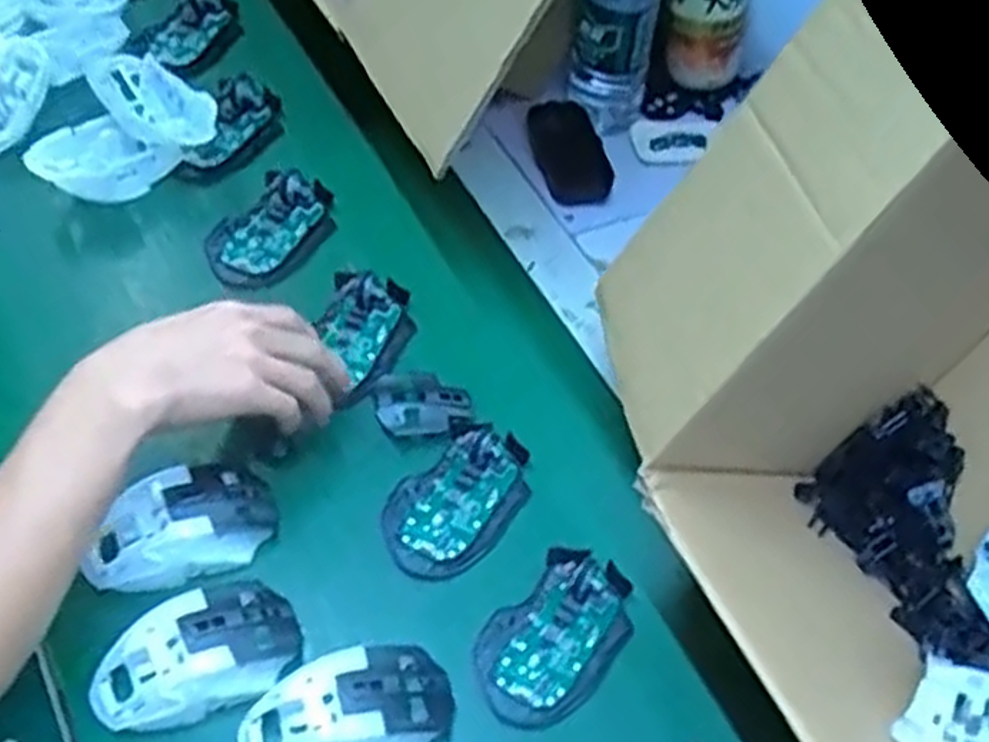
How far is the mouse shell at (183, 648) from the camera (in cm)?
58.0
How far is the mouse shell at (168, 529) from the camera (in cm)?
62.5
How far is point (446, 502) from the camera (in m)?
0.657
